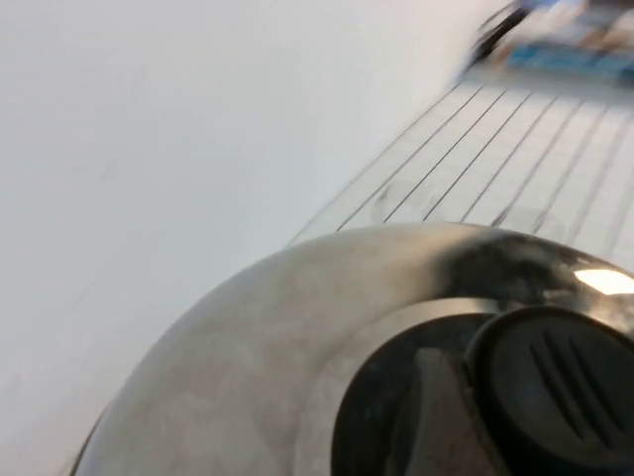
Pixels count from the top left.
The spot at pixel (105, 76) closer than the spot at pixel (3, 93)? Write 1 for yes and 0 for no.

0

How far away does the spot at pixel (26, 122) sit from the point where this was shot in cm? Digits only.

36

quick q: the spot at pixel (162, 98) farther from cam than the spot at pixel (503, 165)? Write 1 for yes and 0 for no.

0

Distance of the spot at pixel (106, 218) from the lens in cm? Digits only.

44

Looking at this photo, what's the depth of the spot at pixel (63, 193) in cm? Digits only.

40

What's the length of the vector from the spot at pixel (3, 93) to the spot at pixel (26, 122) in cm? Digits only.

2

